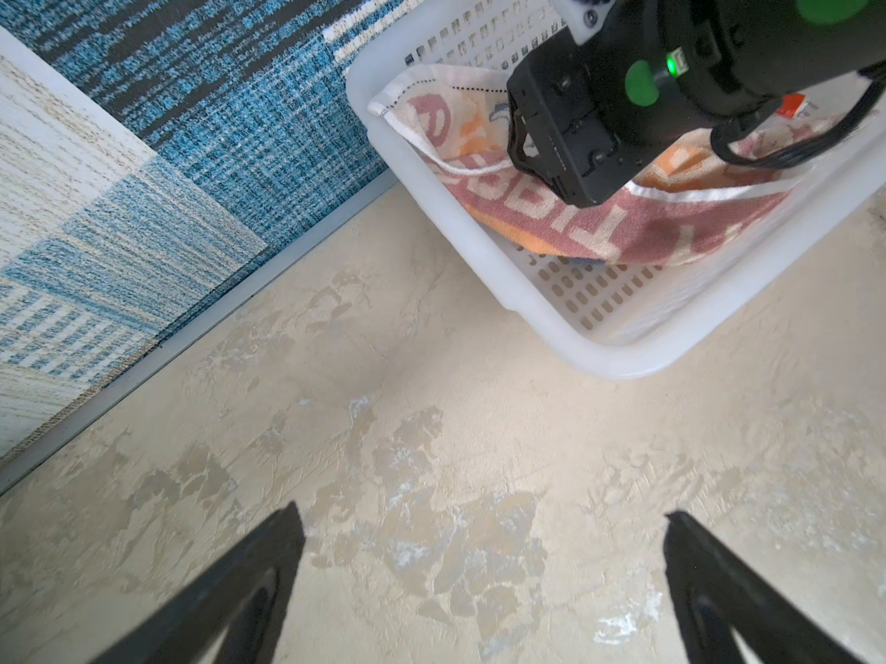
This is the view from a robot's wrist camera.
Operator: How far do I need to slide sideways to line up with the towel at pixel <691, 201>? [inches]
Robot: right 5.1
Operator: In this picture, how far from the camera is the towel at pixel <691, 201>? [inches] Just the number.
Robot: 8.9
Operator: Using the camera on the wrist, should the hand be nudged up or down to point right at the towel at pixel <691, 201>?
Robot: up
